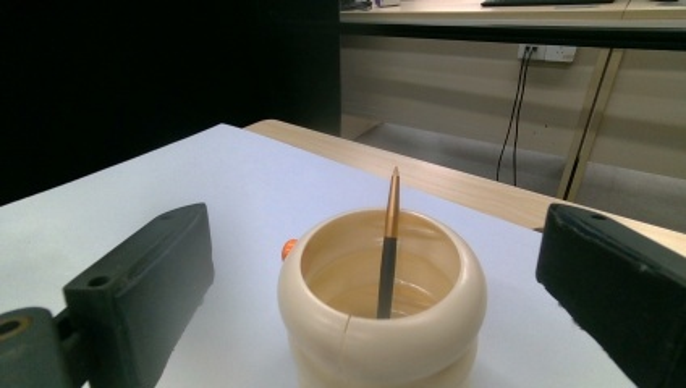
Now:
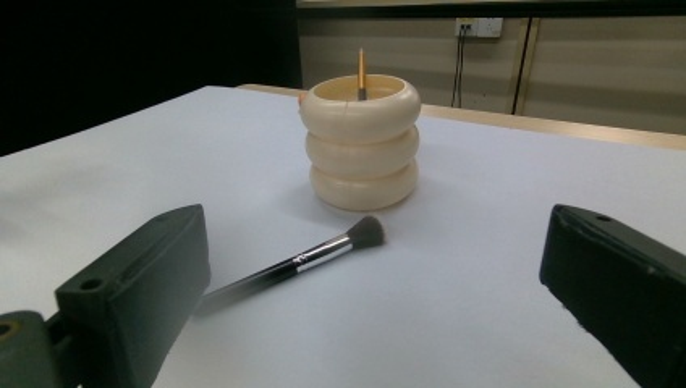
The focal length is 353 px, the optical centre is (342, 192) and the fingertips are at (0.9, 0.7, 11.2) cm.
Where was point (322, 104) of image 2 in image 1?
[309, 302]
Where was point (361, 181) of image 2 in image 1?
out of view
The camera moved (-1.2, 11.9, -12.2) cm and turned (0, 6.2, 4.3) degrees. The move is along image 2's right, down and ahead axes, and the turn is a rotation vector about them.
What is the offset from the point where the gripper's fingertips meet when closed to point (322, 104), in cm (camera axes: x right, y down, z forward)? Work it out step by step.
Match in image 1: (309, 302)
Lens distortion: small
With the camera's turn undone = (309, 302) rotated by (0, -6.2, -4.3) degrees = (278, 307)
Parallax in y = 307 − 104 = 203 px
Pixels from centre = 307 − 192 = 115 px
Depth = (focal length × move down − pixels from centre × move ahead) / parallax = (353 × 11.9 − 115 × (-12.2)) / 203 = (4200.7 − (-1403)) / 203 = 5603.7 / 203 = 27.6 cm
Right of the camera = (x − centre x) × depth / focal length = (322 − 342) × 27.6 / 353 = -1.6 cm
Down from the camera = (y − centre y) × depth / focal length = (104 − 192) × 27.6 / 353 = -6.9 cm
From the fingertips = (right, down, depth) − fingertips = (-1.6, -6.9, 27.6) − (0.9, 0.7, 11.2) = (-2.5, -7.6, 16.4) cm
Is that point where the fingertips would close? no
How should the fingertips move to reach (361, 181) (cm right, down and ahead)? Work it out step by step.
Match in image 1: out of view, so can't triangulate
Depth by eye ≈ 29.5 cm
Right of the camera = (x − centre x) × depth / focal length = (361 − 342) × 29.5 / 353 = 1.6 cm
Down from the camera = (y − centre y) × depth / focal length = (181 − 192) × 29.5 / 353 = -0.9 cm
From the fingertips = (right, down, depth) − fingertips = (1.6, -0.9, 29.5) − (0.9, 0.7, 11.2) = (0.7, -1.6, 18.3) cm
Is that point where the fingertips would close? no
